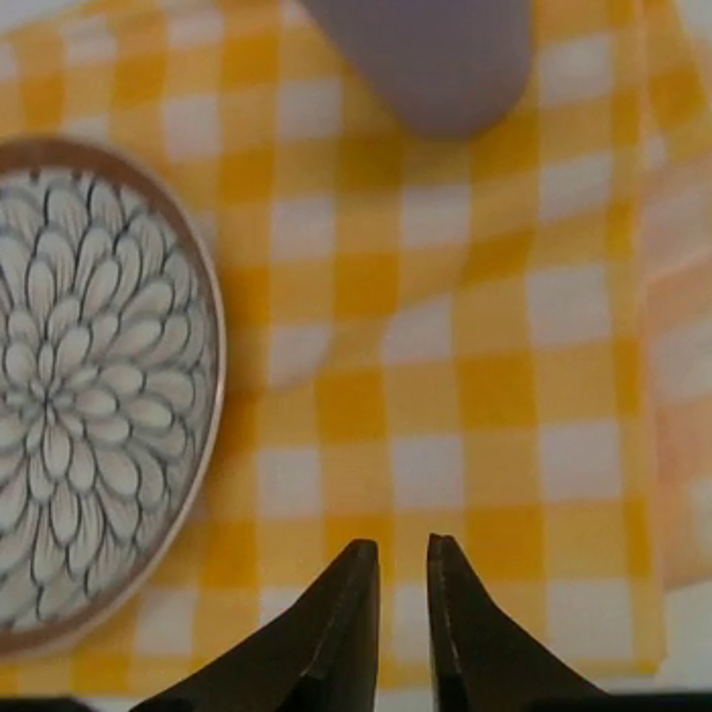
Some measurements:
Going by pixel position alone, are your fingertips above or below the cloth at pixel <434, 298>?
below
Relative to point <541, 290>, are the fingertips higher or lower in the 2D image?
lower
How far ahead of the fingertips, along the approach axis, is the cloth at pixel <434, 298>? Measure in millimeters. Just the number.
139
